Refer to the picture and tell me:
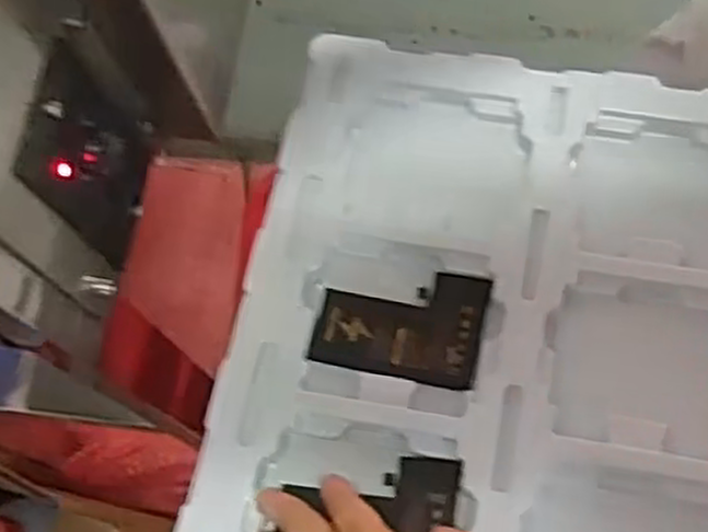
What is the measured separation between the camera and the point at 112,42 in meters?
0.374

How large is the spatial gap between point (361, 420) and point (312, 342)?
48 millimetres

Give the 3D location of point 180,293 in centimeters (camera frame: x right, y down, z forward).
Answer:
(-20.3, 3.4, 102.9)

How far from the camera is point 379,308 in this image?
0.426 meters

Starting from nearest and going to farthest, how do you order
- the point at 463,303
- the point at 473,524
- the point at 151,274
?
the point at 473,524 → the point at 463,303 → the point at 151,274

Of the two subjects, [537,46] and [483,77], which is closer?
[483,77]

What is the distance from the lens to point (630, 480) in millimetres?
377

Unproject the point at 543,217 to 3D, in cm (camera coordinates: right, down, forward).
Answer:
(9.6, -2.4, 42.5)

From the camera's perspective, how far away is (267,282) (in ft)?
1.406

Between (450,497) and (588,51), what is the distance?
86.8 cm

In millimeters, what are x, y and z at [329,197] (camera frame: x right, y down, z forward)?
(-11, -35, 443)

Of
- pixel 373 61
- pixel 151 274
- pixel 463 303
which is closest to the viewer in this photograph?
pixel 463 303

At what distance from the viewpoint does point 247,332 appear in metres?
0.420

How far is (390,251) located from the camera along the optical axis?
1.420 ft

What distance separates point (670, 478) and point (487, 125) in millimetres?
205

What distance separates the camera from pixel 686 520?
36.8 centimetres

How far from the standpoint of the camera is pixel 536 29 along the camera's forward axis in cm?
115.0

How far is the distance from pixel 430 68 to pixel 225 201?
664 millimetres

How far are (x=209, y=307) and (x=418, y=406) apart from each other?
26.62 inches

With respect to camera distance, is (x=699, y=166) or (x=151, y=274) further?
(x=151, y=274)

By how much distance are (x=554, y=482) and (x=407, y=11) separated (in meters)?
0.881

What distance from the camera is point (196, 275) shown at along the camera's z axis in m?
1.049

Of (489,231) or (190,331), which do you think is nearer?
(489,231)
